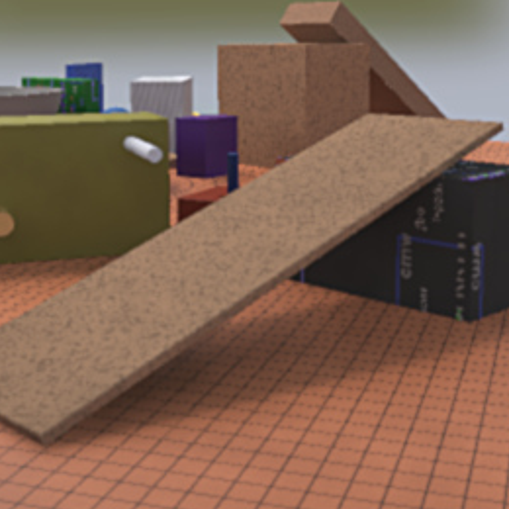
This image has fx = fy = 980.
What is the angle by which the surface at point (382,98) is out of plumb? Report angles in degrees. ~53°
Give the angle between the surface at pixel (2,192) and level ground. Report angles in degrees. ~90°
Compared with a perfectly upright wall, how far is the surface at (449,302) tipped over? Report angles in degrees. ~0°
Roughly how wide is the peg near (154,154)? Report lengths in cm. ~0.7 centimeters
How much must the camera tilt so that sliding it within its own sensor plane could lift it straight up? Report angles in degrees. ~13°
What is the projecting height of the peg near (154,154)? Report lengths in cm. ~5.3 centimeters
